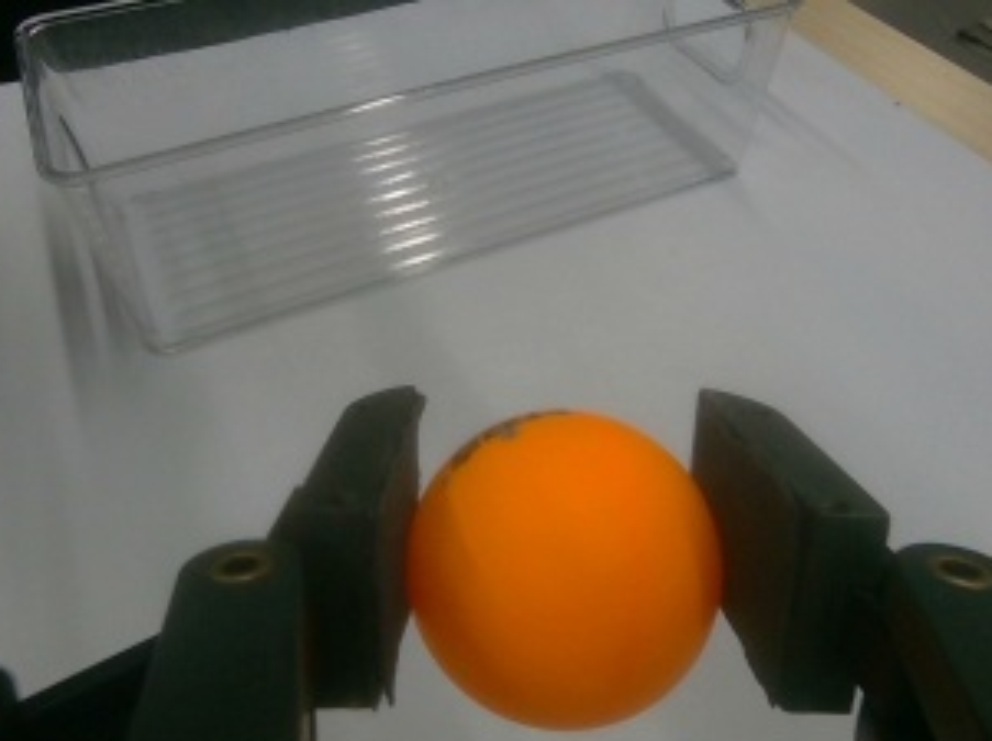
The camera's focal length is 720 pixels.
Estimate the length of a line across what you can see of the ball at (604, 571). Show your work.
Real span ≈ 3.3 cm
Opposite edges: (410, 571), (720, 571)
Span in the image = 720 - 410 = 310 px
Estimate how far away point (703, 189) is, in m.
0.305
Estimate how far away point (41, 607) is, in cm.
19.3
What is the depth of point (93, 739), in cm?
6.1
